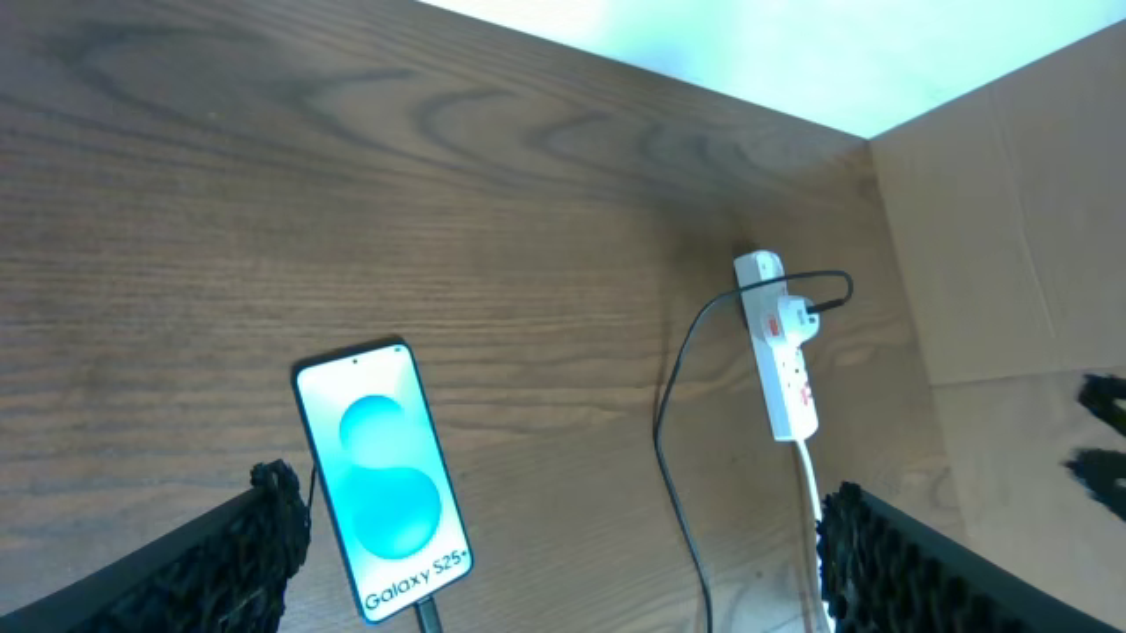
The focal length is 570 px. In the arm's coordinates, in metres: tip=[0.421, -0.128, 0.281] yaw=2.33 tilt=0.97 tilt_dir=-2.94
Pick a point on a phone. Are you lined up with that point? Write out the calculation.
Phone: at (358, 385)
Spot straight below the gripper: (248, 505)
Gap right in the image ≈ 0.048 m
Gap up in the image ≈ 0.071 m
Image right, in the arm's axes = (cos(yaw), sin(yaw)) = (cos(2.33), sin(2.33)) = (-0.688, 0.725)
Image up, in the arm's axes = (-sin(yaw), cos(yaw)) = (-0.725, -0.688)
Move = gap right × image right + gap up × image up = 0.048 × (-0.688, 0.725) + 0.071 × (-0.725, -0.688) = (-0.084, -0.014) m
New position = tip + move = (0.421, -0.128) + (-0.084, -0.014) = (0.337, -0.142) m
Distance to move = √((-0.084)² + (-0.014)²) = 0.085 m
Lined up (within 0.02 m)? 0.085 ≥ 0.02, so no
